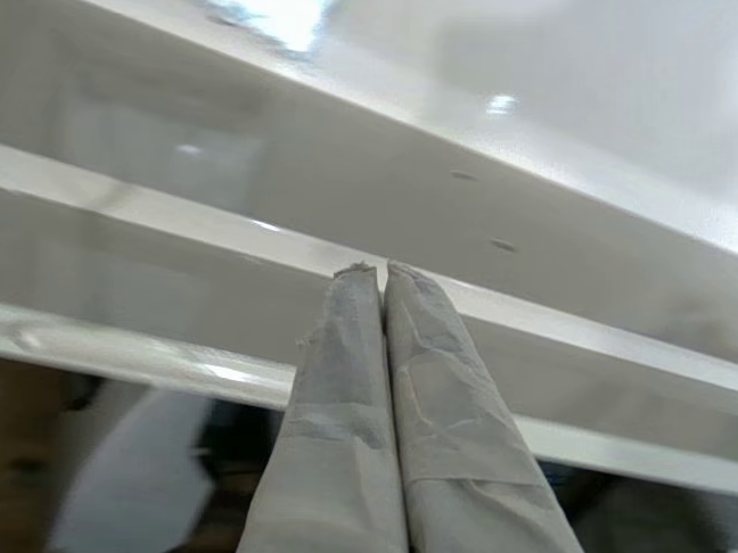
<question>Camera distance of the spot at pixel 320,116 (centimetres)?</question>
<answer>~38.2 cm</answer>
<question>How distant is the spot at pixel 396,145 from the spot at pixel 10,80 (centimetres)?</question>
<answer>~19.5 cm</answer>
<question>Identify the one closer to the camera: the spot at pixel 437,171 or the spot at pixel 22,509.</question>
<answer>the spot at pixel 437,171</answer>
<question>For this image, determine the depth of the spot at pixel 714,291. Measure in centimetres.</question>
<answer>~48.2 cm</answer>
<question>How far is the spot at pixel 437,171 from the spot at pixel 714,291 (centimetres)?</question>
<answer>~20.6 cm</answer>
<question>Need to know if the spot at pixel 396,145 is further from the camera than the spot at pixel 3,27. Reply YES or NO.</question>
<answer>YES</answer>
<question>Need depth of the spot at pixel 10,80 from the camera. Measure in centimetres.</question>
<answer>~28.4 cm</answer>
